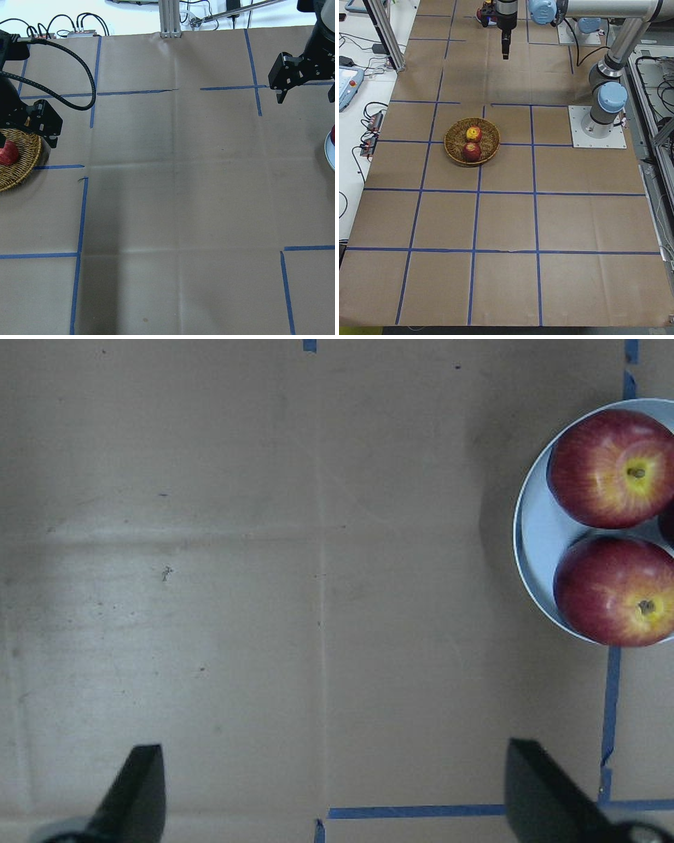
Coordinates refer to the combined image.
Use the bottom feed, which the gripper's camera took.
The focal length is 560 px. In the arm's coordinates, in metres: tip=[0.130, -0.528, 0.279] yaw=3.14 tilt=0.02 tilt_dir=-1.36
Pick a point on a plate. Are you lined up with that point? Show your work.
Plate: pixel (529, 522)
Spot straight below the gripper: (310, 600)
Gap right in the image: about 0.163 m
Gap up in the image: about 0.055 m
Image right, in the arm's axes = (cos(yaw), sin(yaw)) = (cos(3.14), sin(3.14)) = (-1.000, 0.002)
Image up, in the arm's axes = (-sin(yaw), cos(yaw)) = (-0.002, -1.000)
Move = gap right * image right + gap up * image up = 0.163 * (-1.000, 0.002) + 0.055 * (-0.002, -1.000) = (-0.163, -0.055) m
New position = tip + move = (0.130, -0.528) + (-0.163, -0.055) = (-0.033, -0.583) m
Length of the move = sqrt((-0.163)^2 + (-0.055)^2) = 0.172 m
Lined up (within 0.02 m)? 0.172 >= 0.02, so no
